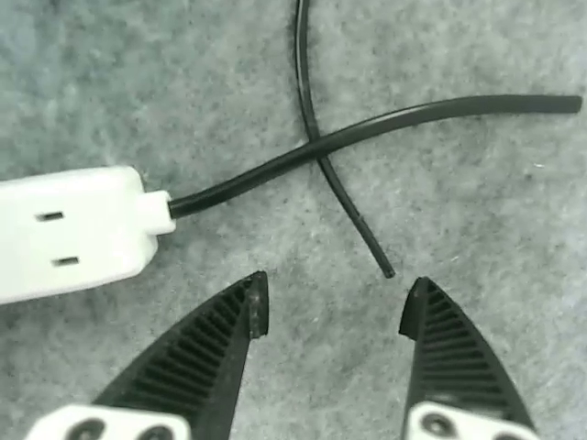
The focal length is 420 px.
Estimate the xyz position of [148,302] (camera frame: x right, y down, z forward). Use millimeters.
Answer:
(-47, 29, 140)

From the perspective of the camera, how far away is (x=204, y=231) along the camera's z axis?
136mm

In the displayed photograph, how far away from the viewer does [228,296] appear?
11.3cm

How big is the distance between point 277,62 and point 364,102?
3.0 centimetres

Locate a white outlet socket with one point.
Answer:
(69, 234)

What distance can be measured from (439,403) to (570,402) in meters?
0.153

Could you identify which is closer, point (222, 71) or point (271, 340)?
point (222, 71)

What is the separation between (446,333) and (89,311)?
0.361 feet

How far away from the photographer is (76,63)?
118 millimetres

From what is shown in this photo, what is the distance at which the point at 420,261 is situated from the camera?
0.152m

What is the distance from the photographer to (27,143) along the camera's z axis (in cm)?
12.2

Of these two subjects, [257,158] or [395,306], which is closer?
[257,158]

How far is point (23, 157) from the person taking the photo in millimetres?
123

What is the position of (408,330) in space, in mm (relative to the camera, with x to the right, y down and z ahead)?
(33, 31, 114)

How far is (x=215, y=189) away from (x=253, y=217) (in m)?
0.018

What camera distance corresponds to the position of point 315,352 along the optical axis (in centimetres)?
15.6

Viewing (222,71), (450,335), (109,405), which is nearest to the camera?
(109,405)

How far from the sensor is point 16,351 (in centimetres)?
13.7
